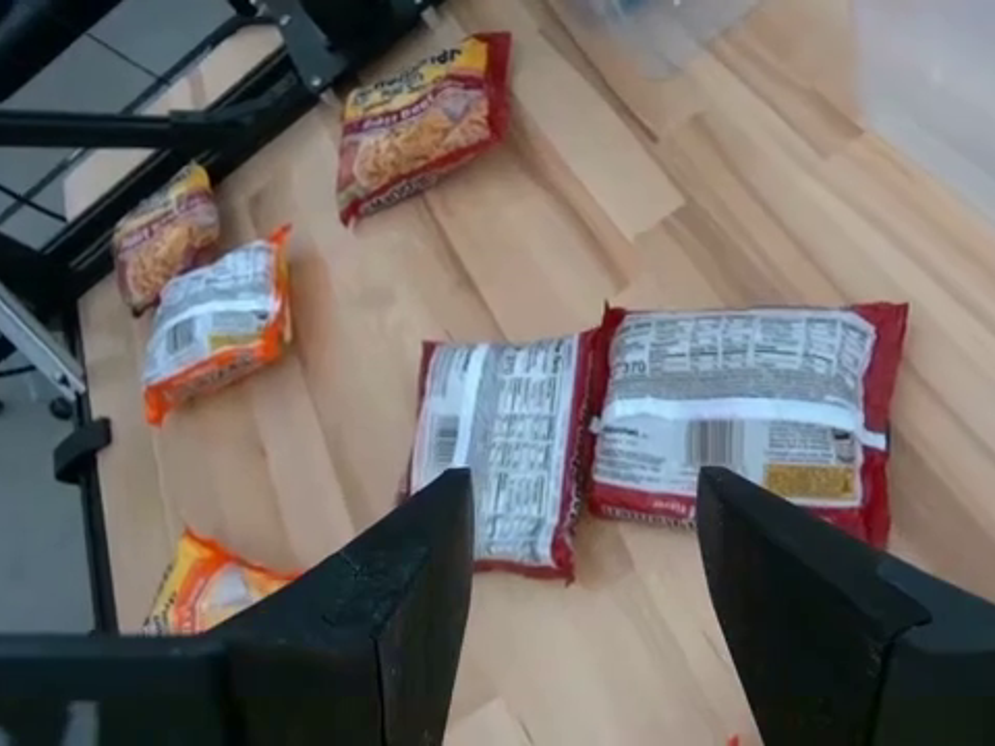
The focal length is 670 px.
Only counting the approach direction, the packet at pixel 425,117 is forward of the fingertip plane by 15.8 in.
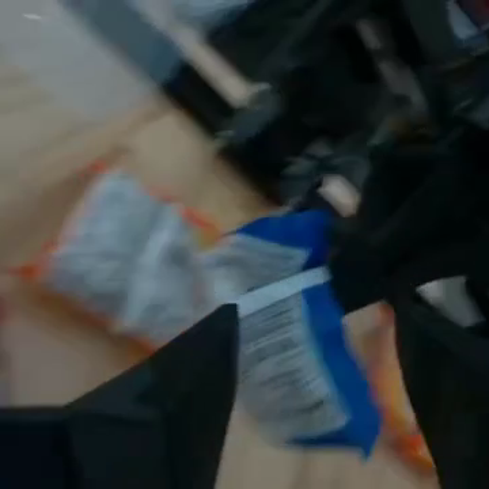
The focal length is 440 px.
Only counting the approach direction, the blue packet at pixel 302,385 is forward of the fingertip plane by 1.6 in.
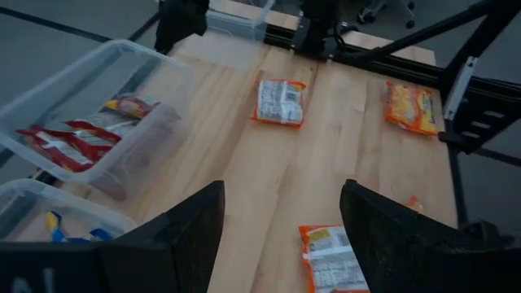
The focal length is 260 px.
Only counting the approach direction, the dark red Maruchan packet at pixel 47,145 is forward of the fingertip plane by 9.3 in.
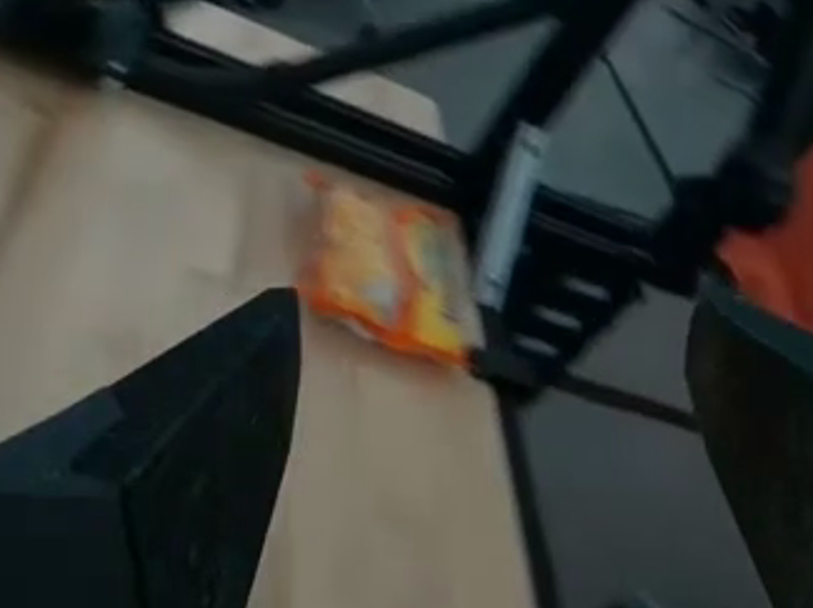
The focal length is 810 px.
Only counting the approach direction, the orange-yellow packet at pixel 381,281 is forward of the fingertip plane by 15.9 in.
